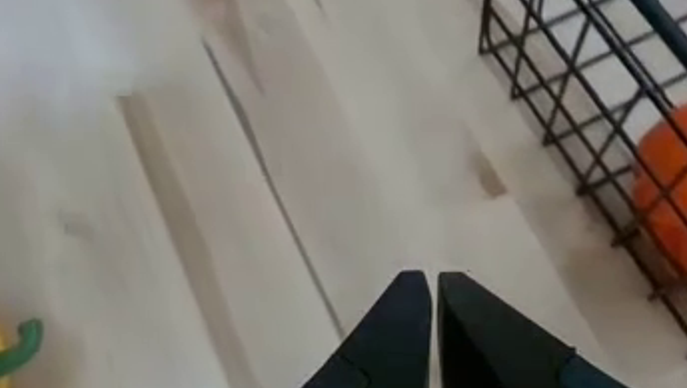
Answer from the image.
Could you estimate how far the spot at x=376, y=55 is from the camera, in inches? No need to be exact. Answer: 12
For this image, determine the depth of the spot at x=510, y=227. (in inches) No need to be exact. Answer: 10
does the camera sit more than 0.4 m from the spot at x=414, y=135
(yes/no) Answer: No.
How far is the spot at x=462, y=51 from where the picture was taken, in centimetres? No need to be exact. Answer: 29
